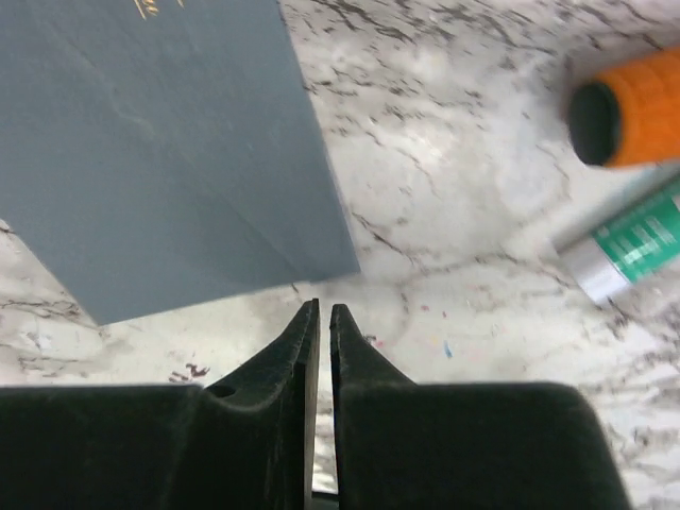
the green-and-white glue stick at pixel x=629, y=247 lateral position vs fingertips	9 centimetres to the right
